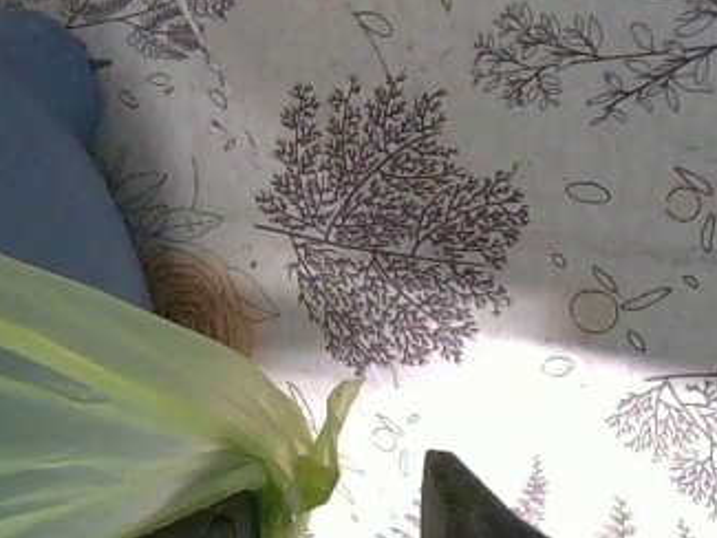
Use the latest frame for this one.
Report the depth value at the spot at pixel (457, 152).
Looks like 16.6 cm.
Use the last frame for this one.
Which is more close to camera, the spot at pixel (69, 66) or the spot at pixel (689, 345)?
The spot at pixel (689, 345), I think.
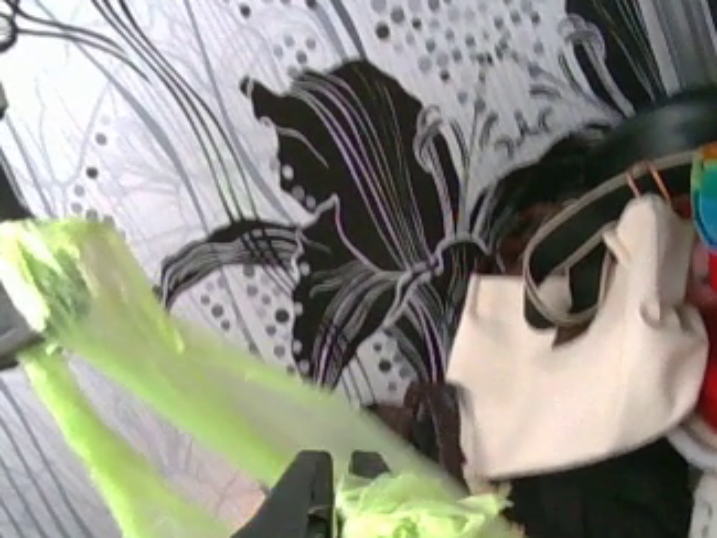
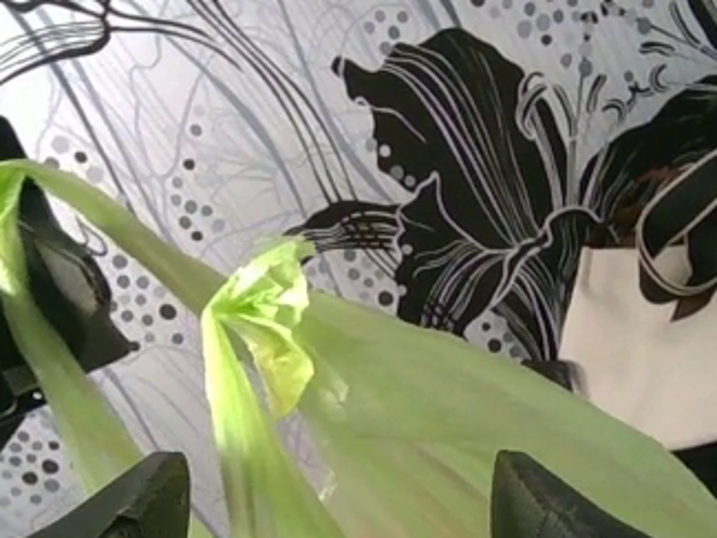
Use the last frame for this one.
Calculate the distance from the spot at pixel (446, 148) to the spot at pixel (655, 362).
Close to 27.2 cm.
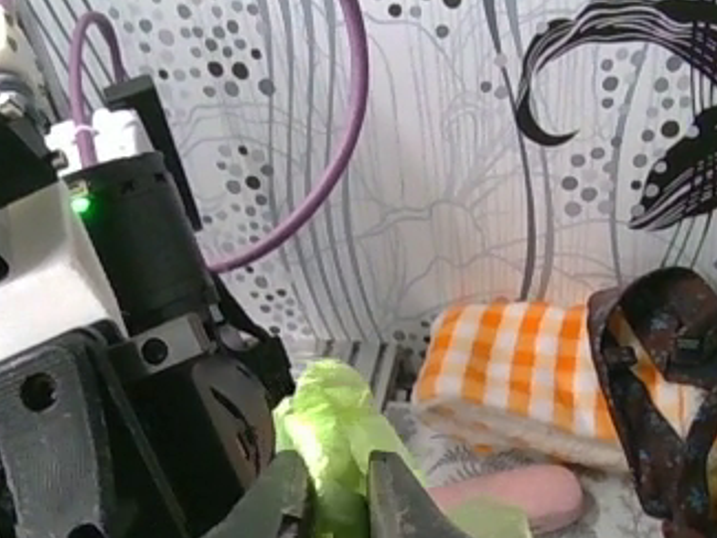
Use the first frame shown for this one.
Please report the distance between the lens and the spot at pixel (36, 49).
Around 18.2 cm.
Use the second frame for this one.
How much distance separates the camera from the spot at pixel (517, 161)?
Around 90.6 cm.
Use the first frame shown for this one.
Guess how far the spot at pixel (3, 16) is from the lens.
Looks like 18.6 cm.
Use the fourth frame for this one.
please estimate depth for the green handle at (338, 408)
I'd say 14.6 cm.
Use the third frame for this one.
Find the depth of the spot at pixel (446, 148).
82.1 cm.
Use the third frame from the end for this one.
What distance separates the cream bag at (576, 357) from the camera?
The cream bag at (576, 357) sits about 77.5 cm away.
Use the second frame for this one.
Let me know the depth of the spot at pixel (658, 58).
Somewhere near 93.0 cm.
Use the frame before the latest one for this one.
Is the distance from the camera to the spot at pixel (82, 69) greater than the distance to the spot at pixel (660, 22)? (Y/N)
N.
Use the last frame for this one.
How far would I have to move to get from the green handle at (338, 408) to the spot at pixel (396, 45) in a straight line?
Best guess: 61.3 cm.
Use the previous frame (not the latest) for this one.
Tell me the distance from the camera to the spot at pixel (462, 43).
I'd estimate 79.4 cm.
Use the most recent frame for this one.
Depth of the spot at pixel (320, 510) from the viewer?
I'd say 12.8 cm.
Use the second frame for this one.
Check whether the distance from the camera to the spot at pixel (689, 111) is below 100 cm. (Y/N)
Y.
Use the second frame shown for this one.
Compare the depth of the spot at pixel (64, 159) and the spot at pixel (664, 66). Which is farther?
The more distant is the spot at pixel (664, 66).
